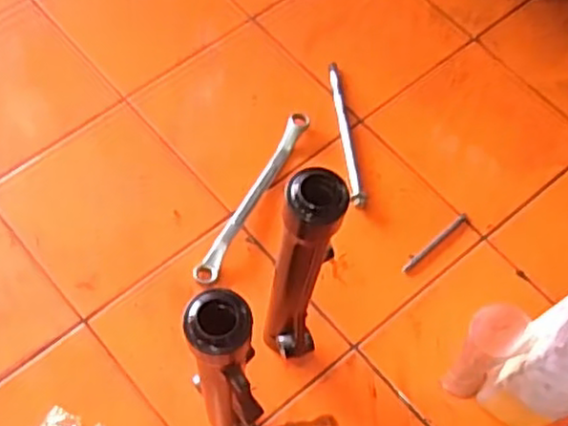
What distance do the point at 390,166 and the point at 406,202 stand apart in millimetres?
49

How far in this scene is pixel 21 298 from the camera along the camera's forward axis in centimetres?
69.8

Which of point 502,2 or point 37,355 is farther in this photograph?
point 502,2

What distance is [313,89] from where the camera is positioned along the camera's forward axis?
2.834 ft

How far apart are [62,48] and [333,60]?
13.22 inches

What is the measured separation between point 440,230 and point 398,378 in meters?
0.176

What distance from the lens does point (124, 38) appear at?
2.922 feet

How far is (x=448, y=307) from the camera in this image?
2.444ft

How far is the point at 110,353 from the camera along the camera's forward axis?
682 mm

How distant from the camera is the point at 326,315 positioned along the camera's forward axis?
0.716 meters

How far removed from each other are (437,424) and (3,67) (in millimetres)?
650

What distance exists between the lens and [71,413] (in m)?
0.648

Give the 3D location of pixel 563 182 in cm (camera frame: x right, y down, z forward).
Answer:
(32.3, -3.1, 82.7)

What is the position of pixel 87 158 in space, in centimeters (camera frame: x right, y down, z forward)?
(-22.7, -6.1, 79.7)

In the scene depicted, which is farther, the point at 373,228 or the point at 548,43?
the point at 548,43

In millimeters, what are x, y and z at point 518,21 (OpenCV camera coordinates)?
(302, -242, 945)

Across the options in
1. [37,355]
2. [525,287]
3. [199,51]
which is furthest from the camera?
[199,51]

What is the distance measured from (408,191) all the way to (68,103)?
41.4 centimetres

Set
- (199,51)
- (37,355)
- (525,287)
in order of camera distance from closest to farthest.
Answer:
(37,355)
(525,287)
(199,51)

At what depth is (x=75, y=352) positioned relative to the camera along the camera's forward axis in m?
0.679

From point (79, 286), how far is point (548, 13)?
27.37 inches

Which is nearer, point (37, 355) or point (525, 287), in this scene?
point (37, 355)

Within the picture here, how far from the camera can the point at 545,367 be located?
0.552 m
